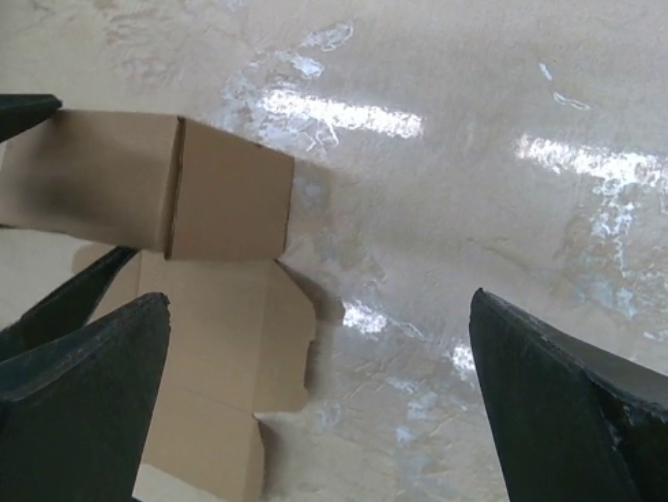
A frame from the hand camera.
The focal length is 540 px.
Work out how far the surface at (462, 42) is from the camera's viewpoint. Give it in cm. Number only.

27.0

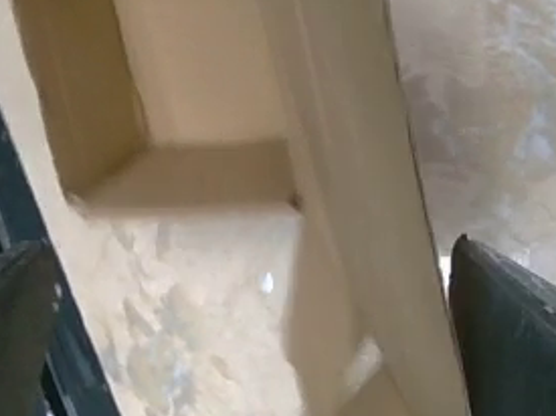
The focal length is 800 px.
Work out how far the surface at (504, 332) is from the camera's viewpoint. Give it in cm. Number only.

11.6

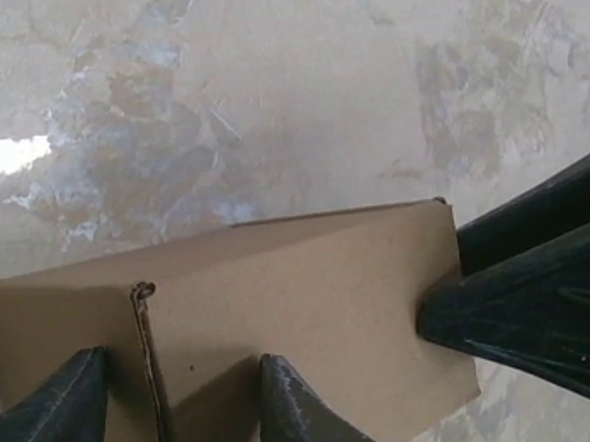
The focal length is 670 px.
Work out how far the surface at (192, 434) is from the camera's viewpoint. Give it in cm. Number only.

13.6

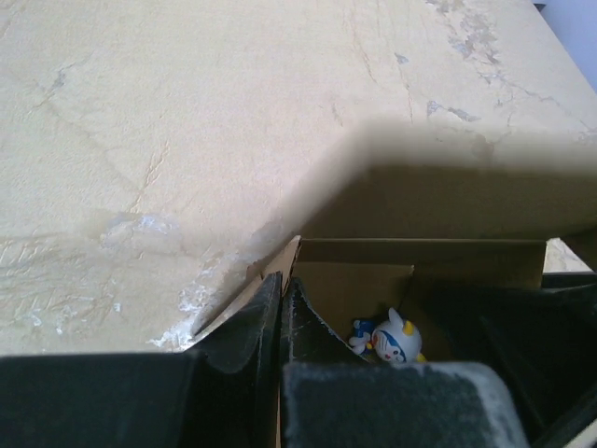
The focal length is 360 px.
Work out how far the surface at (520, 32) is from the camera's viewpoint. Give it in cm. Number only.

53.4

